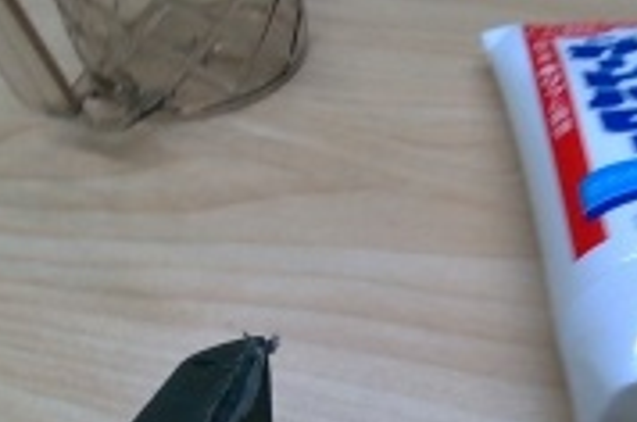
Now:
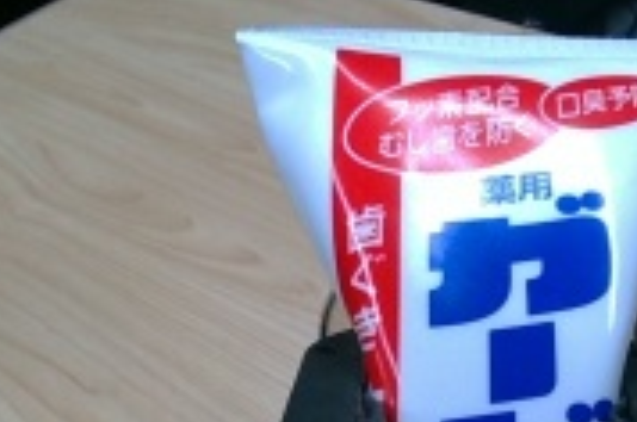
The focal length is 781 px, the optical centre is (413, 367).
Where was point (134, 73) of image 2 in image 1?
out of view
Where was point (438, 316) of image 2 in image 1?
moved
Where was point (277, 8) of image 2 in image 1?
out of view
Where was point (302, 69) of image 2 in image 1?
moved
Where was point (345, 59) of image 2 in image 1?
moved
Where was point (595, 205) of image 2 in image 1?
out of view
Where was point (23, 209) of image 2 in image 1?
out of view
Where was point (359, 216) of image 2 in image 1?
moved
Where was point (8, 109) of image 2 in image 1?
out of view
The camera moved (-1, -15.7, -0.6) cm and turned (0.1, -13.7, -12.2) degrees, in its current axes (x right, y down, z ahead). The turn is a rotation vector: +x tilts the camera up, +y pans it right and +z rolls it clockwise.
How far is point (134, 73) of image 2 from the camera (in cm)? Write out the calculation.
In image 1: out of view, so can't triangulate
Estimated depth: about 48.6 cm
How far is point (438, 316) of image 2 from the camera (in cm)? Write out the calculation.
In image 1: it moved, so can't triangulate
Estimated depth: about 8.3 cm
